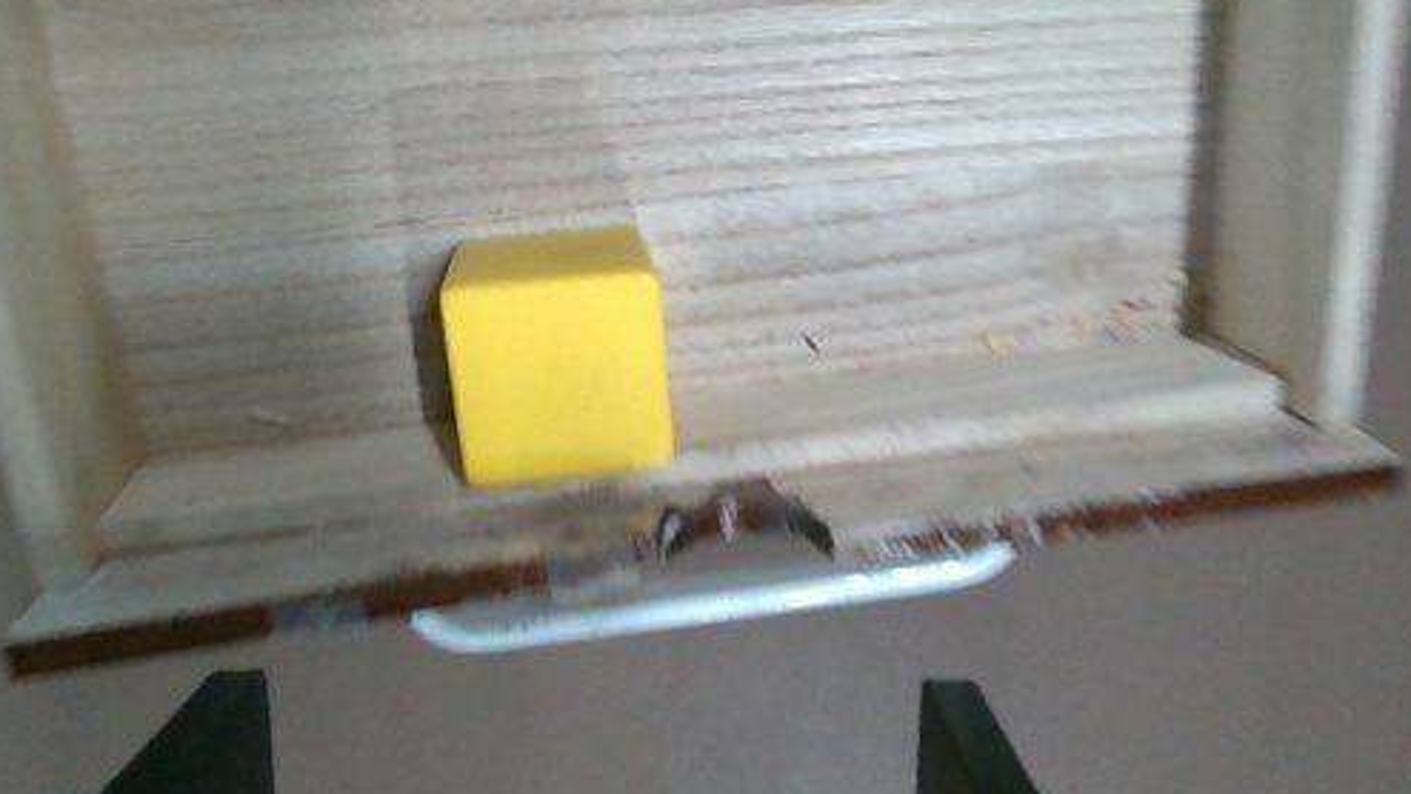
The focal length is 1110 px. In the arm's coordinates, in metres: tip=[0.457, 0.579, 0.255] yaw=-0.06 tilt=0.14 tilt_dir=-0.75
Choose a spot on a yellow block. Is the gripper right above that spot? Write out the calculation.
Yellow block: at (552, 315)
Spot straight below the gripper: (580, 468)
Offset right in the picture: about -0.005 m
Offset up in the picture: about 0.039 m
Picture right, in the arm's axes = (cos(yaw), sin(yaw)) = (cos(-0.06), sin(-0.06)) = (0.998, -0.060)
Picture up, in the arm's axes = (-sin(yaw), cos(yaw)) = (0.060, 0.998)
Move = offset right * picture right + offset up * picture up = -0.005 * (0.998, -0.060) + 0.039 * (0.060, 0.998) = (-0.003, 0.039) m
Target = tip + move = (0.457, 0.579) + (-0.003, 0.039) = (0.454, 0.618) m
Distance to move = sqrt((-0.003)^2 + 0.039^2) = 0.039 m
Lined up (within 0.02 m)? 0.039 >= 0.02, so no
